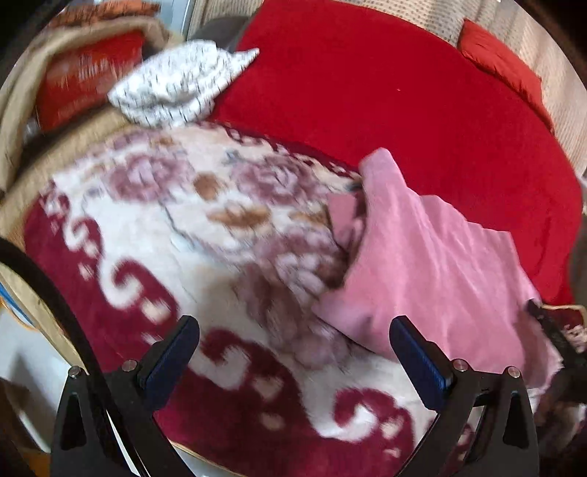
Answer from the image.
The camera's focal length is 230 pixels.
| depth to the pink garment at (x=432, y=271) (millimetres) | 185 |
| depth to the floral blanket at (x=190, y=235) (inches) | 7.8 |
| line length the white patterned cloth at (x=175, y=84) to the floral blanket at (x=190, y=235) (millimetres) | 372 |
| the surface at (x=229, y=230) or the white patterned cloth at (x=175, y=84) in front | surface at (x=229, y=230) |
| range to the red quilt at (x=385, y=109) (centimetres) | 38.7 |
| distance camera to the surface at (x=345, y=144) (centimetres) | 41.6 |
